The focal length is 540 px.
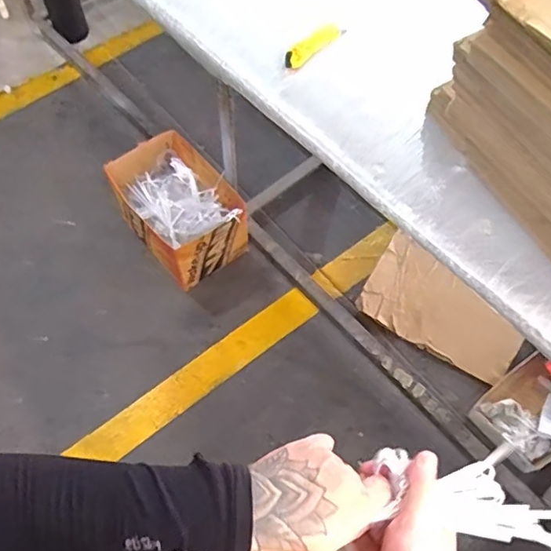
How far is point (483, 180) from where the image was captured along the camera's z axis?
2.908 ft

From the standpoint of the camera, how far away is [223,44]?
1.107 metres

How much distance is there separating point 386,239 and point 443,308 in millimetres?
294

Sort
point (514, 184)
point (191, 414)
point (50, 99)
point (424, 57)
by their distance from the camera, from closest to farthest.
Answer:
point (514, 184), point (424, 57), point (191, 414), point (50, 99)

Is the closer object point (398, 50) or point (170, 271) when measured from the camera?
point (398, 50)

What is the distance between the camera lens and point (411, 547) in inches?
14.18

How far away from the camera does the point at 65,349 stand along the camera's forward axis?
60.66 inches

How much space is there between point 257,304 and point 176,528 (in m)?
1.291

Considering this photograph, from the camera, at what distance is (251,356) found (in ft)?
5.045

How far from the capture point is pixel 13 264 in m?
1.725

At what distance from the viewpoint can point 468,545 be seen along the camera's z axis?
1314 mm

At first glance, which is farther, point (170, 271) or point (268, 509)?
point (170, 271)

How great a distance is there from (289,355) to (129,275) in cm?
54.7

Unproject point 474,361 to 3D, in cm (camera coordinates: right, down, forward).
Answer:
(56.0, 24.6, 151.8)

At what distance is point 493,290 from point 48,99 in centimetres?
176.7

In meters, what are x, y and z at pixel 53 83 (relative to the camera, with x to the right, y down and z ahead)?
(-0.799, -0.681, 2.017)

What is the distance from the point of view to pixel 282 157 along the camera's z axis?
175.7 centimetres

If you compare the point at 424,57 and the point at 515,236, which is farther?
the point at 424,57

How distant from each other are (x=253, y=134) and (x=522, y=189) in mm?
1060

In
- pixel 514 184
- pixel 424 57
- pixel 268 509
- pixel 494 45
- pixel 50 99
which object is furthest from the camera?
pixel 50 99

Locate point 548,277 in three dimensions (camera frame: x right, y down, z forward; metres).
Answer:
(0.412, 0.006, 0.835)

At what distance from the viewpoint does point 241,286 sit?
1.643m

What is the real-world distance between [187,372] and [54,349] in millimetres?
396
